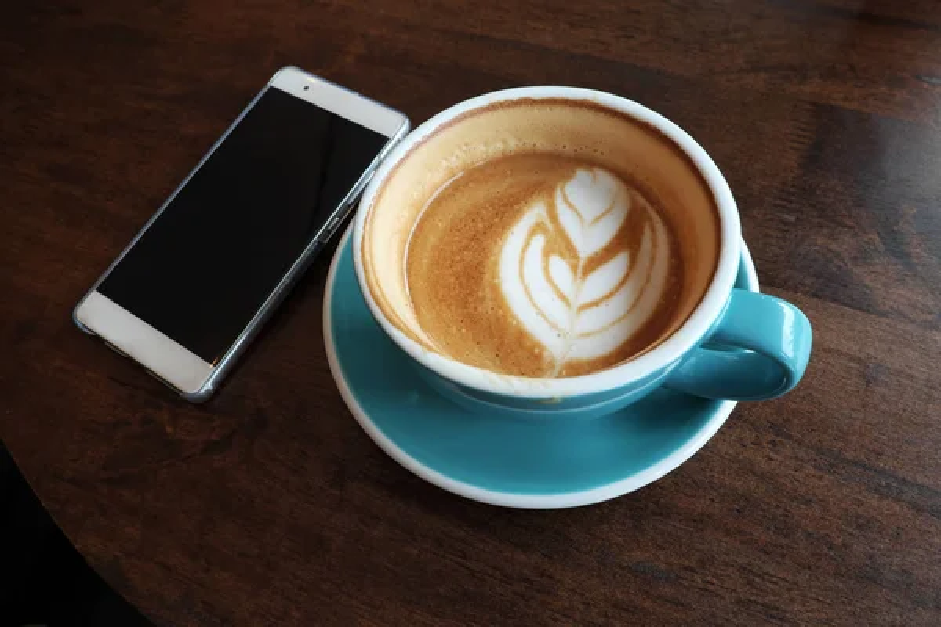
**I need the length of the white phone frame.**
around 13.3 centimeters

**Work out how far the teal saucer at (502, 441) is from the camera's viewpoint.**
around 35.8 centimeters

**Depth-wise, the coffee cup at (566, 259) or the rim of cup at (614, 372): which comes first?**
the rim of cup

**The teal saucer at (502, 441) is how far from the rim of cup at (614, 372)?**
around 6.2 centimeters

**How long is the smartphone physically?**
around 13.7 centimeters

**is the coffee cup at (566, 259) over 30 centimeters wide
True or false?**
false

